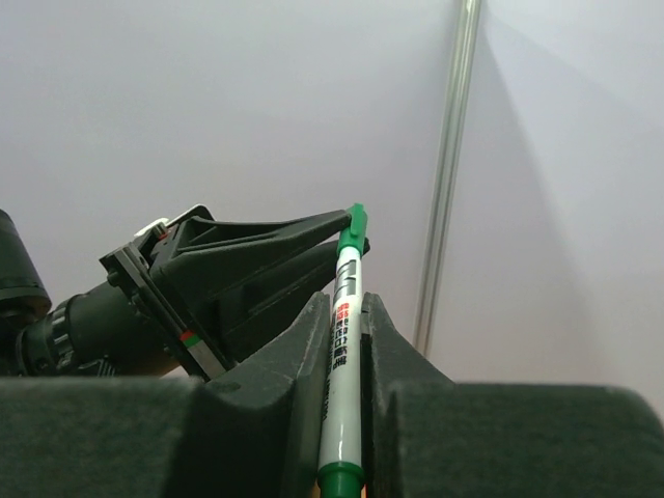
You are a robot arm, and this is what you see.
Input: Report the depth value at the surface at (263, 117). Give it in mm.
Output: Looks like 705 millimeters.
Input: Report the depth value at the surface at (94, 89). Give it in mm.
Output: Looks like 593 millimeters.
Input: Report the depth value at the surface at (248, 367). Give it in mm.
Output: Looks like 87 millimeters.
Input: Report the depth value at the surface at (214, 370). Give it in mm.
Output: Looks like 198 millimeters.
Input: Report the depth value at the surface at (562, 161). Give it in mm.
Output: Looks like 691 millimeters.
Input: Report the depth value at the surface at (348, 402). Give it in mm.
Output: Looks like 96 millimeters.
